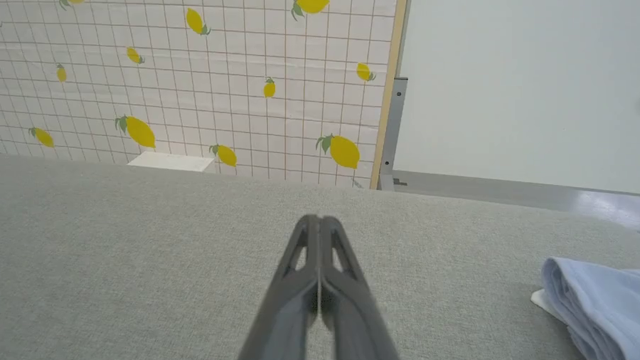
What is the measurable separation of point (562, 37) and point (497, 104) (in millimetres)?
225

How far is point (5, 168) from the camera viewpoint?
0.454 metres

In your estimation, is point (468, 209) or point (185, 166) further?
point (185, 166)

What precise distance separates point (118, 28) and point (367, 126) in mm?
682

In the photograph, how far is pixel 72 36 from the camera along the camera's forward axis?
89.7 cm

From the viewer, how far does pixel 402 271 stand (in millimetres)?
310

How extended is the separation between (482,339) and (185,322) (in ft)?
0.706

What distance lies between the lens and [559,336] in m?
0.261

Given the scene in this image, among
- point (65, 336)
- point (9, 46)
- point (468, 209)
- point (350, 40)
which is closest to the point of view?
point (65, 336)

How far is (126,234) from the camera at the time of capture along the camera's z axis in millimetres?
329

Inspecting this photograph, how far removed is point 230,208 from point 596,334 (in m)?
0.328

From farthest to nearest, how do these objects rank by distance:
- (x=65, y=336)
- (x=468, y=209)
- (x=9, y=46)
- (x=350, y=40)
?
(x=9, y=46), (x=350, y=40), (x=468, y=209), (x=65, y=336)

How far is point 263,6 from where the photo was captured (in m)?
0.819

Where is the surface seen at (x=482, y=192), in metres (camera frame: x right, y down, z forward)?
(0.533, 0.042, 1.168)

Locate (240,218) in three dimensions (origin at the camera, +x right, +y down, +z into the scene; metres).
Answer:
(-0.084, 0.041, 0.368)

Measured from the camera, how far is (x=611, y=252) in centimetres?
37.3

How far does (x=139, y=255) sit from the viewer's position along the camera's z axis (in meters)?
0.304

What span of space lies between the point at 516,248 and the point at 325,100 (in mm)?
638

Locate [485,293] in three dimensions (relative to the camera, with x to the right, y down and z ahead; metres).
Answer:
(0.139, 0.095, 0.295)

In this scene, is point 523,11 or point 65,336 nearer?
point 65,336

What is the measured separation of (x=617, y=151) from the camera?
1.069 m

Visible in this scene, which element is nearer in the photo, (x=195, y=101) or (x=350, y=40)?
(x=350, y=40)

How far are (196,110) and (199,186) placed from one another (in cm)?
59.2
